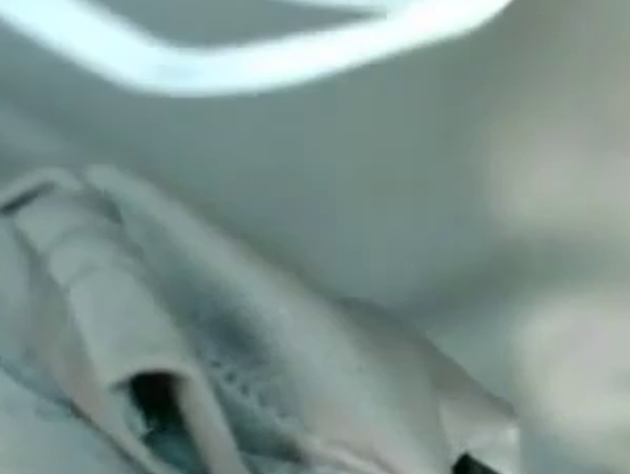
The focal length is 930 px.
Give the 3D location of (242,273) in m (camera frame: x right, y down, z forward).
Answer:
(-0.010, 0.005, 0.137)

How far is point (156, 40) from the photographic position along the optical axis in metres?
0.146

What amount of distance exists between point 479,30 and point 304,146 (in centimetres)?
3.1

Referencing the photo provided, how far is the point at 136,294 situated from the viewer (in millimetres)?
135

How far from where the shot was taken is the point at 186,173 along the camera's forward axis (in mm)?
147

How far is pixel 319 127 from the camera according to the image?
14.5cm

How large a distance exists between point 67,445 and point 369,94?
67mm

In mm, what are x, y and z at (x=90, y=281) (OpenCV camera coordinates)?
(-30, 6, 136)

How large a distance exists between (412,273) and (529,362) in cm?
2.3

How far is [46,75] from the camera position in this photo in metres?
0.148

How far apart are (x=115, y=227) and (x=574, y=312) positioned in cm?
7.0

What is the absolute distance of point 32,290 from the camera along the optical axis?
0.140m

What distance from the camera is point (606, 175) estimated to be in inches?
5.51

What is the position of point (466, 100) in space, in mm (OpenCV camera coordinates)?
(23, -20, 141)

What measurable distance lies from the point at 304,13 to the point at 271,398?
56 mm

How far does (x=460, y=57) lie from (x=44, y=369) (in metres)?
0.074

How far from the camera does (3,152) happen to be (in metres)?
0.148

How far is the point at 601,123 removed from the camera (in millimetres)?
138
